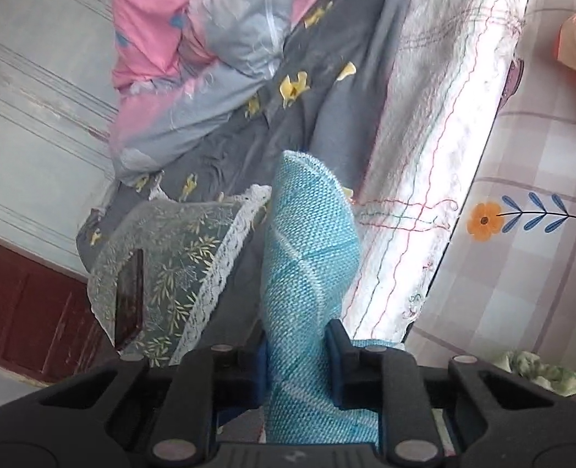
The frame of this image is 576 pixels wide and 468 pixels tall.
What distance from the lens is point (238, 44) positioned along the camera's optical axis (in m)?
0.722

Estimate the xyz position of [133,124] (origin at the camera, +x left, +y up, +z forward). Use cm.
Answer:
(40.0, 28.3, 98.4)

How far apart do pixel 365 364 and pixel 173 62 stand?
114.3cm

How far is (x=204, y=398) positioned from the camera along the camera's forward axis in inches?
2.82

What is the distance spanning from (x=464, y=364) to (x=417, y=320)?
263 mm

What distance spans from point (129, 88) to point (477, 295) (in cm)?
121.2

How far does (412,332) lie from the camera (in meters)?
0.333

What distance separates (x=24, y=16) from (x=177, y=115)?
2.010 m

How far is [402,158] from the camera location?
33.8 cm

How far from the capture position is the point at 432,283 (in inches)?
13.24

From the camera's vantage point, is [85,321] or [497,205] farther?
[85,321]

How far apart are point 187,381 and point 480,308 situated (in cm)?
28.0

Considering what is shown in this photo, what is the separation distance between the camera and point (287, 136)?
573 millimetres

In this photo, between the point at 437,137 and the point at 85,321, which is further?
the point at 85,321

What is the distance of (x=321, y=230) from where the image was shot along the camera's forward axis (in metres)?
0.132

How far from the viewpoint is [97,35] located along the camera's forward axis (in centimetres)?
217.8

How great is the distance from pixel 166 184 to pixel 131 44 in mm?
449

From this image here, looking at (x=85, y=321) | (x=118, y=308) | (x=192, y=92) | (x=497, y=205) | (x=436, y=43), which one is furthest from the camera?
(x=85, y=321)

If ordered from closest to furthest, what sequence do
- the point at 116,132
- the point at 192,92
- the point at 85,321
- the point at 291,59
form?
the point at 291,59 → the point at 192,92 → the point at 116,132 → the point at 85,321

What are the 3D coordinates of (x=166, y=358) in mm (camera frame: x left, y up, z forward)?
(158, -162, 501)

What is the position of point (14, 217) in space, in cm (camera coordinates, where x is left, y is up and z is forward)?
(167.7, 10.2, 211.5)

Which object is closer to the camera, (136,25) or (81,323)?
(136,25)

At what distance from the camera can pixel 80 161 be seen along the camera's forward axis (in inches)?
90.41
